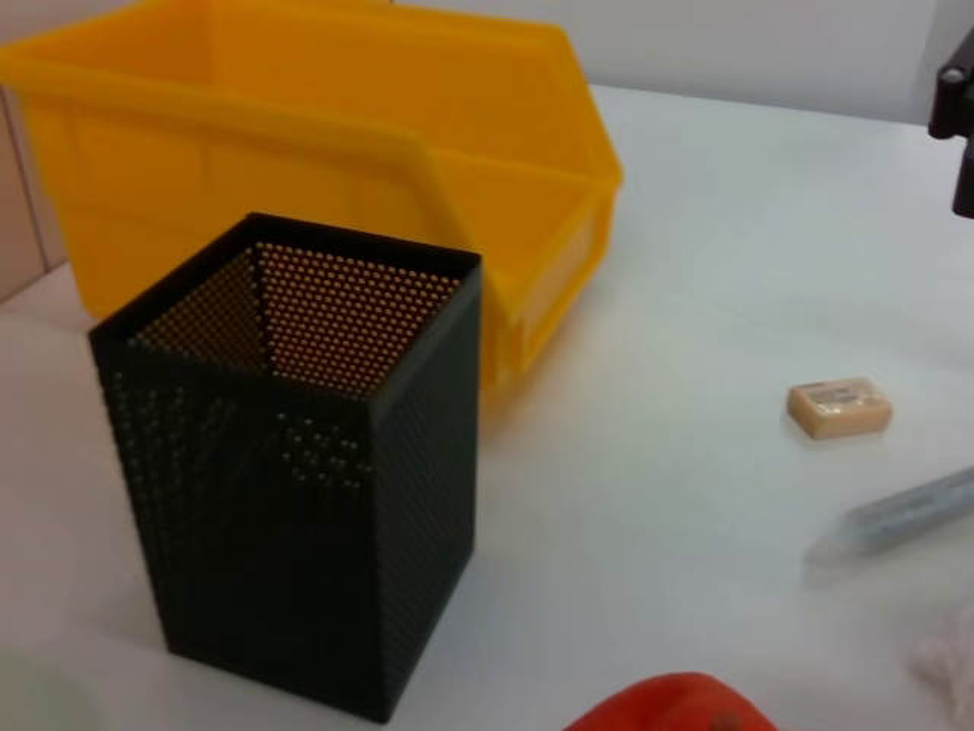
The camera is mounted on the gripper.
The eraser is roughly 2.3 cm across.
